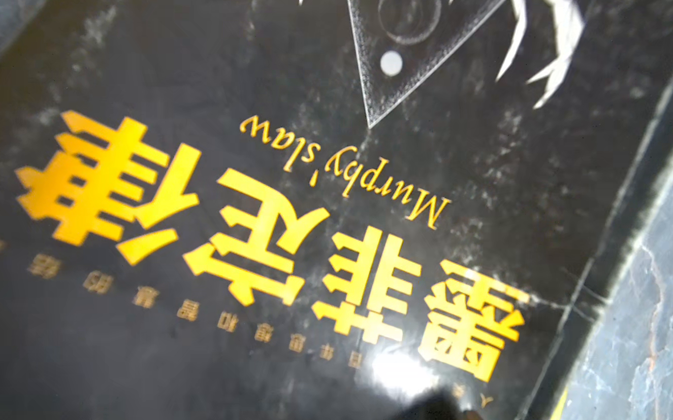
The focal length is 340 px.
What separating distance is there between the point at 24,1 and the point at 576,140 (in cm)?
18.7

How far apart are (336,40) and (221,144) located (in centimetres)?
4.2

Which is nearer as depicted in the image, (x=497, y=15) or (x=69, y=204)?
(x=69, y=204)

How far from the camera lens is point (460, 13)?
10.2cm

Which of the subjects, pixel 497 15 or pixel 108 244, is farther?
pixel 497 15

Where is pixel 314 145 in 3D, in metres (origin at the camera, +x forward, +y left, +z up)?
(0.096, 0.005, 0.016)

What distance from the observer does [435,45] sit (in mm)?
101

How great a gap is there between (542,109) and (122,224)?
4.53 inches

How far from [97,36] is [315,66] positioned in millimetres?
51

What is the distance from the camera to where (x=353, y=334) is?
8.3 centimetres

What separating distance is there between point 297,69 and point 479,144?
0.056 meters

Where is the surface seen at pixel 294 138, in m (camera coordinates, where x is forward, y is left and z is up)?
(0.096, 0.010, 0.017)

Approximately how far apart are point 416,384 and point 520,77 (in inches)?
3.45

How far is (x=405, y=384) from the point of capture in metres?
0.081

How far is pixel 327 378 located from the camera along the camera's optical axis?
7.9cm

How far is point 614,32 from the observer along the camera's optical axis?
10.0 centimetres

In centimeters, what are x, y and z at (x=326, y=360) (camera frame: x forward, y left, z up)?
(8.0, 0.2, -3.4)

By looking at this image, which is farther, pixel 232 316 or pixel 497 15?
pixel 497 15

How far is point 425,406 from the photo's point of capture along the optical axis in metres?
0.081

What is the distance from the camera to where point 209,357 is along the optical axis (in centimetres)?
7.5

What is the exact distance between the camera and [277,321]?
81mm
